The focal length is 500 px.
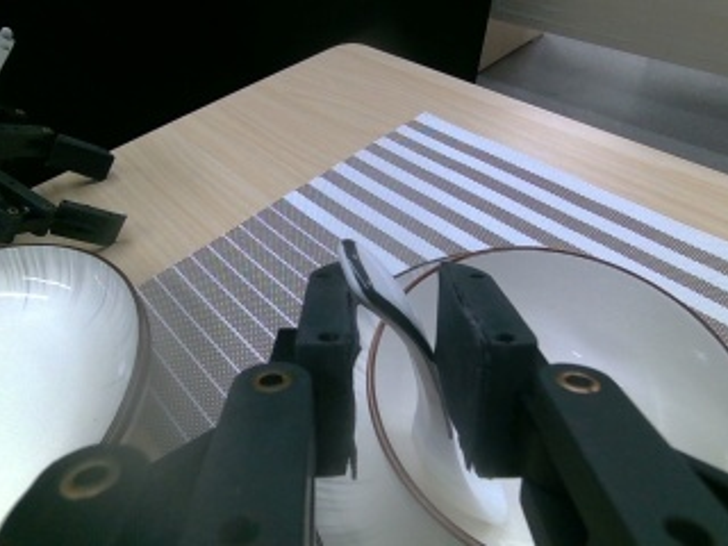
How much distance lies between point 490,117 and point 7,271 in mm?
350

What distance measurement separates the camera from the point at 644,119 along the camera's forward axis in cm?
154.0

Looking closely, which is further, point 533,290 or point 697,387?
point 533,290

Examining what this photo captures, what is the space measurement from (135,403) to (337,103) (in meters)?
0.315

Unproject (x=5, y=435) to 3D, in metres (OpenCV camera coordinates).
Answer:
(-0.166, 0.076, 0.224)

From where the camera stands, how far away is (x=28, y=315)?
0.872 feet

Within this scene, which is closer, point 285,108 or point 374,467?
point 374,467

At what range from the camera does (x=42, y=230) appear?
0.284m

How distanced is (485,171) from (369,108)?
13.0 centimetres

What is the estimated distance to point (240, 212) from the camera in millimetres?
339

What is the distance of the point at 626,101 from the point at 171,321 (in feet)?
5.771

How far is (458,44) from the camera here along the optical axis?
1314 millimetres

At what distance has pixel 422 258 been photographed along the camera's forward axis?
0.297m

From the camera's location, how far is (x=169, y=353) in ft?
0.860

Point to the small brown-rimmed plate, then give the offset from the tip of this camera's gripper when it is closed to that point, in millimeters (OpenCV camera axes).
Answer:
(610, 342), offset (87, 20, 76)

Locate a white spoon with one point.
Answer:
(387, 299)

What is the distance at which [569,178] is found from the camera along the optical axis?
0.338 meters

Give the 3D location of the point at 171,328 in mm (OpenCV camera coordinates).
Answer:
(-107, 31, 273)

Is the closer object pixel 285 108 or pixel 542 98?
pixel 285 108

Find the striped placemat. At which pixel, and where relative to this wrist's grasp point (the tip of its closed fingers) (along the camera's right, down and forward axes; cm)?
(508, 194), offset (9.0, -5.9, 21.9)
